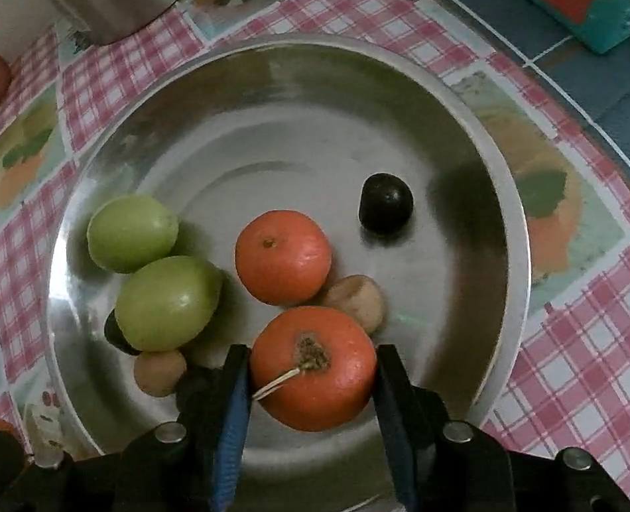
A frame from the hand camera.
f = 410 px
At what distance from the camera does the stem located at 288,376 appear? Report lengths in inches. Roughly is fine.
Roughly 4in.

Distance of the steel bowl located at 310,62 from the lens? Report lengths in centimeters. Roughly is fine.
I'd estimate 19cm.

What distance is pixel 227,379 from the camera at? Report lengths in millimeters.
Somewhere near 98mm.

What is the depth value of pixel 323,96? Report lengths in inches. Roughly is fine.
Its depth is about 8in.

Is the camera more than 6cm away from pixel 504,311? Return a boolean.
true

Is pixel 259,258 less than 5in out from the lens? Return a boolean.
false

